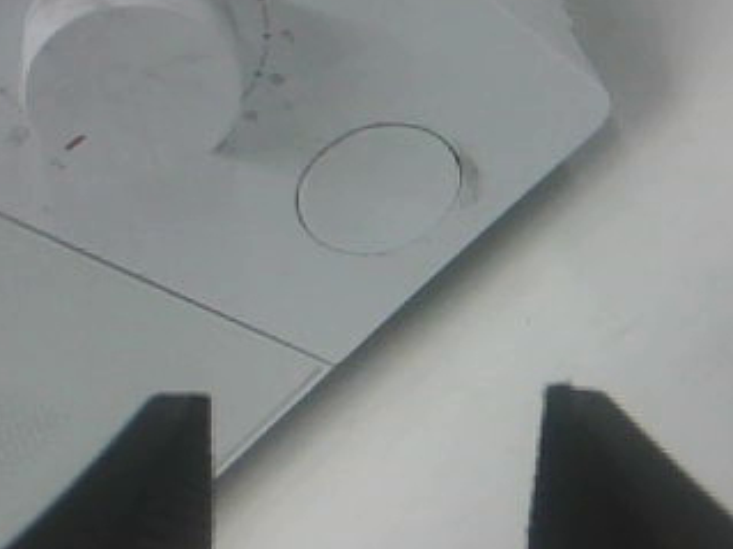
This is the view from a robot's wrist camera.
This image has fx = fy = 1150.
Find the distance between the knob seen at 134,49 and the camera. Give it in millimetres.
186 mm.
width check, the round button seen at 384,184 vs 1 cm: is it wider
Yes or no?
Yes.
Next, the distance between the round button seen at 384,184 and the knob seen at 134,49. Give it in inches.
2.7 in.
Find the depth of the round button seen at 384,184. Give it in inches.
9.3 in.
